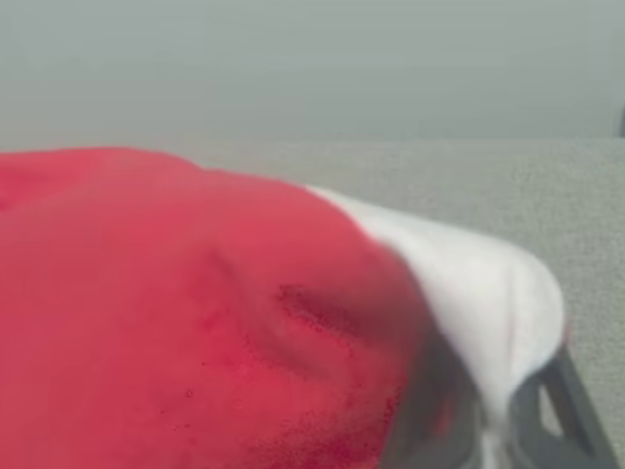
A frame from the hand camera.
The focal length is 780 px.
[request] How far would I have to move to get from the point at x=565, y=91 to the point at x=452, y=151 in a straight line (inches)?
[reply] ~12.1 inches
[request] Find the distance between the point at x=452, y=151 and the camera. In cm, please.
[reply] Maybe 36.7 centimetres.
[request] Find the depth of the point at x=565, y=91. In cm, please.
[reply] It's 62.7 centimetres away.
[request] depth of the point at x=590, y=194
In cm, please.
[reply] It's about 31.9 centimetres away.
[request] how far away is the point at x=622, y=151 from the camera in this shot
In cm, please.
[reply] Its depth is about 35.1 centimetres.
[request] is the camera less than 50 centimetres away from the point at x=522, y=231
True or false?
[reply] true
